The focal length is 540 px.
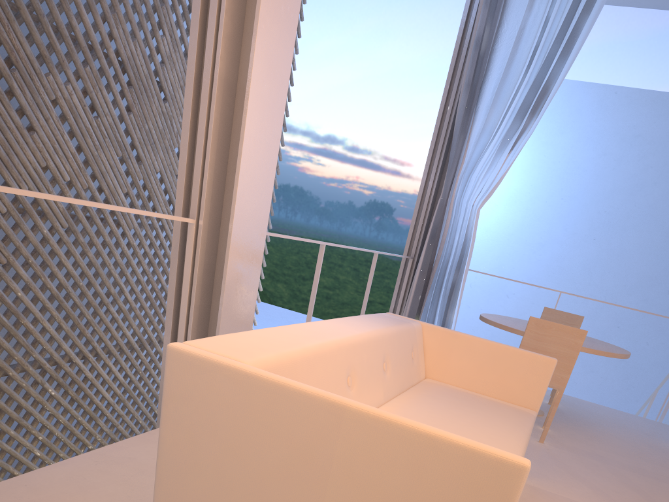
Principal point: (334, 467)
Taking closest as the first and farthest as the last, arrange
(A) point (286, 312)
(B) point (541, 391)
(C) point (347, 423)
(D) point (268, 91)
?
(C) point (347, 423), (D) point (268, 91), (B) point (541, 391), (A) point (286, 312)

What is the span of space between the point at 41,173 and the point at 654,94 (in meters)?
7.97

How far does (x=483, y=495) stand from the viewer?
0.61 metres

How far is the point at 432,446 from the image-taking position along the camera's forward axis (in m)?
0.62

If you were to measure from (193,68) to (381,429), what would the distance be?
0.98 metres

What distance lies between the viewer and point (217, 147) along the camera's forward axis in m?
1.17

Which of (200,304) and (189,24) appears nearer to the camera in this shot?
(200,304)

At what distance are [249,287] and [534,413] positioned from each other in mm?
816

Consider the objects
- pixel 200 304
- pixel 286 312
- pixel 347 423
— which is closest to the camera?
pixel 347 423

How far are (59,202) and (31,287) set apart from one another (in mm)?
436

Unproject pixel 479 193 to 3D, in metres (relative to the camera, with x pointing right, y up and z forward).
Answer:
(0.71, 1.35, 2.65)

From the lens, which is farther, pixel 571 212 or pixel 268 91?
pixel 571 212

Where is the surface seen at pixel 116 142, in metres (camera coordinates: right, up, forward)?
(-1.17, 1.74, 2.88)

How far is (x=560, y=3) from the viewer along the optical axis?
7.59 feet

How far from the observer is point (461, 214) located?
271 cm

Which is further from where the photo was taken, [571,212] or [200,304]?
[571,212]

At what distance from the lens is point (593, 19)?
230 centimetres

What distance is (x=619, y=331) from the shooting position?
797cm

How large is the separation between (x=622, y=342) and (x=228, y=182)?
8.23 metres

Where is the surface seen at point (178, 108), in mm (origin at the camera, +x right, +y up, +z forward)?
(-950, 2184, 3277)

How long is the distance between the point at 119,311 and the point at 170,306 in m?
2.39

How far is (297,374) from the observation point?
840 millimetres

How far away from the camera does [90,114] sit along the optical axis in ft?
8.71
